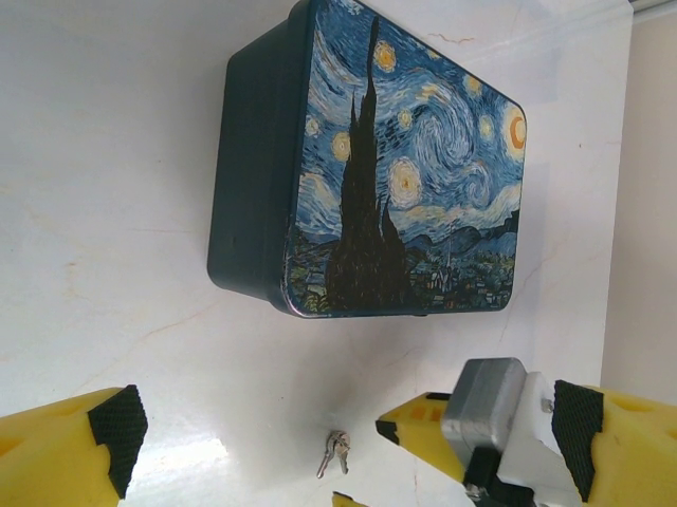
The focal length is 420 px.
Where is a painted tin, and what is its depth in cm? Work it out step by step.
Position in the image: (367, 194)
Opposite edges: (356, 315), (385, 19)
Apparent span = √((385 - 356)² + (315 - 19)²) = 297 px
Physical span ≈ 12.6 cm
Depth = focal length × physical span / apparent span = 420 × 12.6 / 297 = 17.8 cm
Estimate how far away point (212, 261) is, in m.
0.203
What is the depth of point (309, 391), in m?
0.256
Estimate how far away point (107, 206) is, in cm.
17.8
